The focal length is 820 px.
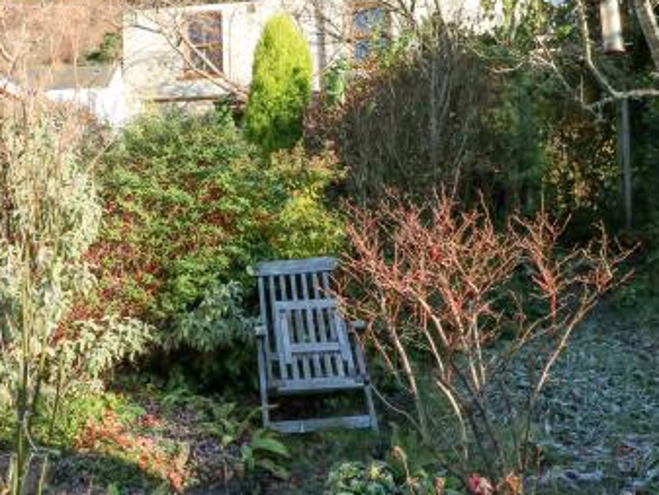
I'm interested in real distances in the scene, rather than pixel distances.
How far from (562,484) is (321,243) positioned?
2.93 m

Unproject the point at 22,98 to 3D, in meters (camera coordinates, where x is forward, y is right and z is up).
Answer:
(3.00, -1.17, 0.56)

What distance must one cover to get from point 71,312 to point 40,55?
198 centimetres

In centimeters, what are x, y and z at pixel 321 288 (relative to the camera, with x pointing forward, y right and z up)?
(585, -7, -28)

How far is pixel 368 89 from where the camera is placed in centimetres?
811

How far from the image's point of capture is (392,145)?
7462 mm

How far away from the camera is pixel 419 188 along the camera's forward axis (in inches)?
295

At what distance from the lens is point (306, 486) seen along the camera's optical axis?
15.4ft

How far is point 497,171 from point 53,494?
5.64 m

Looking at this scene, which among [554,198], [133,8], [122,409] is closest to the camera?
[122,409]

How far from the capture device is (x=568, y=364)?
5.98 meters

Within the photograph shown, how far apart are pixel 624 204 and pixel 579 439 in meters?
4.97

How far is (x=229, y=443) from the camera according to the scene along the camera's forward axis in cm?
513

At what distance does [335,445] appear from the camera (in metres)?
5.25

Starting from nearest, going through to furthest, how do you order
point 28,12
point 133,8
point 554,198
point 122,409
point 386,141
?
point 28,12 → point 122,409 → point 386,141 → point 554,198 → point 133,8

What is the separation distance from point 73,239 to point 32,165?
2462mm

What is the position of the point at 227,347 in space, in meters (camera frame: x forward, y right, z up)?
(5.95, -0.74, -0.71)

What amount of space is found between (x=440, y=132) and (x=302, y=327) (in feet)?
8.66

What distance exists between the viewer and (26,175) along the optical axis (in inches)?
119

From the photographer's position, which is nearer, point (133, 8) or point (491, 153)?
point (491, 153)

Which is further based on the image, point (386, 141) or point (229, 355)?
point (386, 141)

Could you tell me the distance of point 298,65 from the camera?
1170cm

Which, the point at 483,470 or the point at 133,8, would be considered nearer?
the point at 483,470
